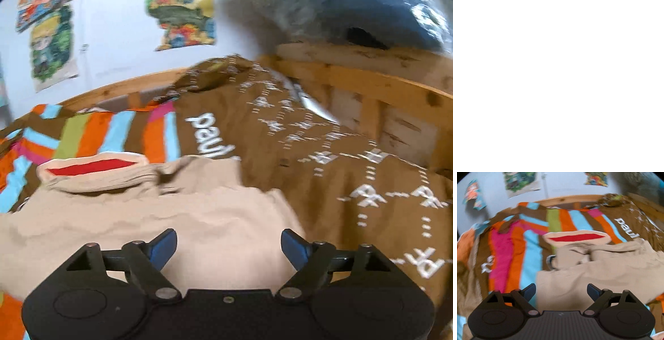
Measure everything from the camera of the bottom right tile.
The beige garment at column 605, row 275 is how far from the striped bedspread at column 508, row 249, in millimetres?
331 mm

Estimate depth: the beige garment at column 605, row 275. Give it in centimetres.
26.3 cm

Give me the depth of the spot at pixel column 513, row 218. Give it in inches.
15.4 in

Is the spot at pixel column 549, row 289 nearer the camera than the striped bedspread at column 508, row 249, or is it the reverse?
the spot at pixel column 549, row 289

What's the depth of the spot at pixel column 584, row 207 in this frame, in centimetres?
64.2 cm

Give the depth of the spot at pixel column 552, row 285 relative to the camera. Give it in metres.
0.242 m

